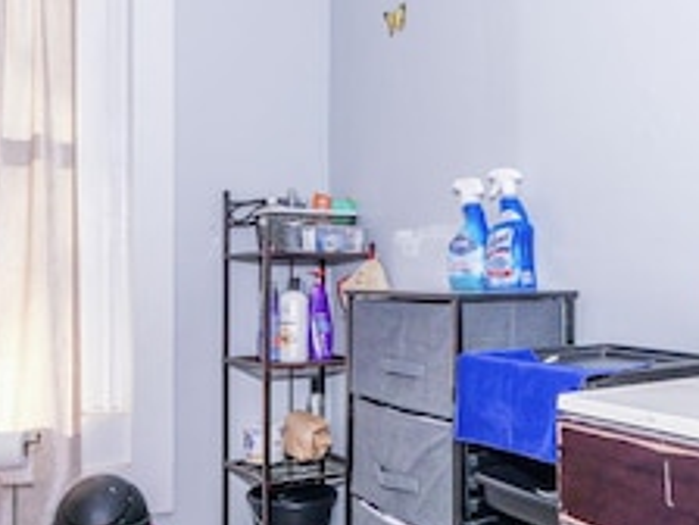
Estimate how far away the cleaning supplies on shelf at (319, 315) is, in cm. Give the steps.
Edges: (320, 269), (321, 361)
Physical size ~ 28.1 cm
Size in the image = sqrt((321 - 320)**2 + (361 - 269)**2) = 92 px
Focal length ~ 840 px
Distance = focal length * physical size / size in the image = 840 * 28.1 / 92 = 256.6 cm
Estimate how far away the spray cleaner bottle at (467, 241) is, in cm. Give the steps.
Edges: (470, 177), (465, 292)
Physical size ~ 27.6 cm
Size in the image = sqrt((470 - 465)**2 + (292 - 177)**2) = 115 px
Distance = focal length * physical size / size in the image = 840 * 27.6 / 115 = 201.6 cm
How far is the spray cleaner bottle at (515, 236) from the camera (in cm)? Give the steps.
Edges: (512, 168), (512, 290)
Physical size ~ 27.8 cm
Size in the image = 290 - 168 = 122 px
Distance = focal length * physical size / size in the image = 840 * 27.8 / 122 = 191.4 cm
